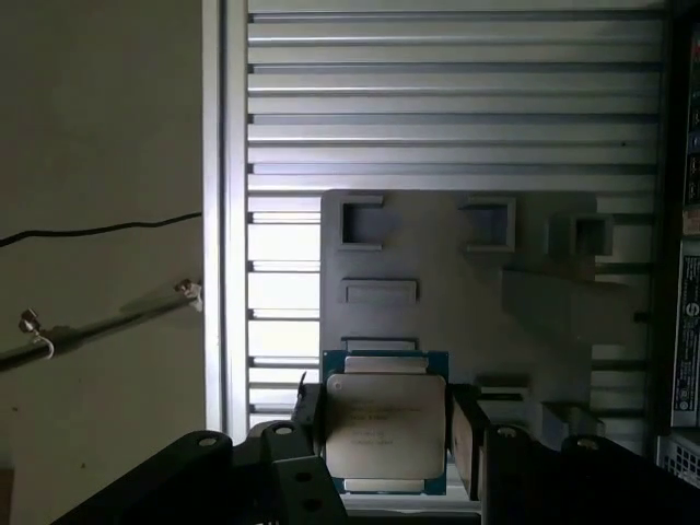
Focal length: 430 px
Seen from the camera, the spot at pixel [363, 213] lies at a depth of 34.2 centimeters.
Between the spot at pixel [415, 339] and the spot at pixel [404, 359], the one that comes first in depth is the spot at pixel [404, 359].
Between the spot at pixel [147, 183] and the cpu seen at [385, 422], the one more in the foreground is the cpu seen at [385, 422].
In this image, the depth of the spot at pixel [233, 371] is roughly 35.9 centimeters.
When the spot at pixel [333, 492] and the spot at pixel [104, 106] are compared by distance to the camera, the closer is the spot at pixel [333, 492].
